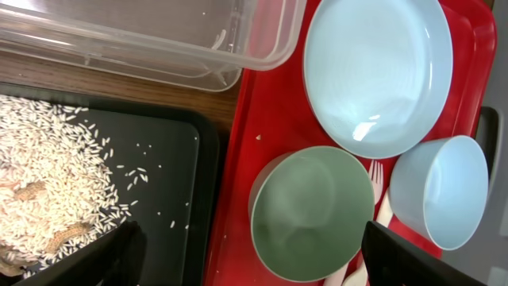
Depth to the pale green bowl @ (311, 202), please. Answer: 10.5 inches
How far to the side of the end effector does the red tray @ (274, 116) lie? Answer: right 0.8 inches
Are the gripper fingertips closer than 3 inches to the black tray @ (178, 132)? Answer: no
From the wrist camera view, is the pale green bowl on the gripper's left side? Answer: no
What forward advance puts the fingertips level with the red tray @ (274, 116)? Answer: 6.2 inches
